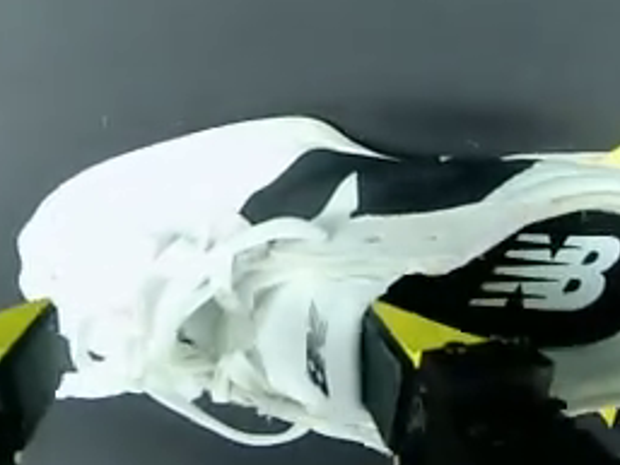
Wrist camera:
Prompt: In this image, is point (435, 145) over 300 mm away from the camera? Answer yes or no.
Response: No

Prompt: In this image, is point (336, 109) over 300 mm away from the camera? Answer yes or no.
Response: No

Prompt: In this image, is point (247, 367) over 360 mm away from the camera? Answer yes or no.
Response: No

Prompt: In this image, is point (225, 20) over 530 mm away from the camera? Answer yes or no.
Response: No

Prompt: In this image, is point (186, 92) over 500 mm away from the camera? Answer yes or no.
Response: No

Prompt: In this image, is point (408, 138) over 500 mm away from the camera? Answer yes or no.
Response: No

